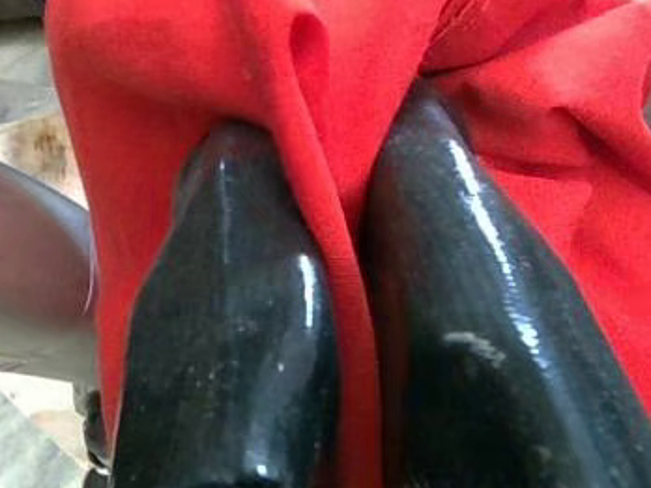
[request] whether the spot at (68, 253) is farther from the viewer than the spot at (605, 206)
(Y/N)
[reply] Y
